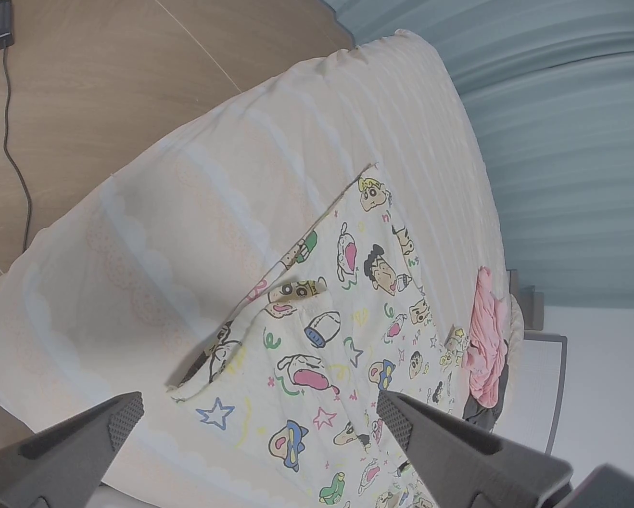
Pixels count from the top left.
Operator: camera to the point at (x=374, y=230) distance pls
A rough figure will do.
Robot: roughly 12 inches
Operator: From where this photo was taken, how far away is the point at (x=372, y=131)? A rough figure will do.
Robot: roughly 13 inches
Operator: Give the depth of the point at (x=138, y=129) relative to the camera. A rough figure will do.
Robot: roughly 19 inches
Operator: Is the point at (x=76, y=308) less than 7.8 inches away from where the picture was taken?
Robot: yes
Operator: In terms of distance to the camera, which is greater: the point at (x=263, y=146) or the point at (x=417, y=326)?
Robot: the point at (x=417, y=326)
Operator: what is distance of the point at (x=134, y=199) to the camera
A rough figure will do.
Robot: roughly 5 inches
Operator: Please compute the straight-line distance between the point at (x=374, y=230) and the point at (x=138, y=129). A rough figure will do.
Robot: roughly 23 inches
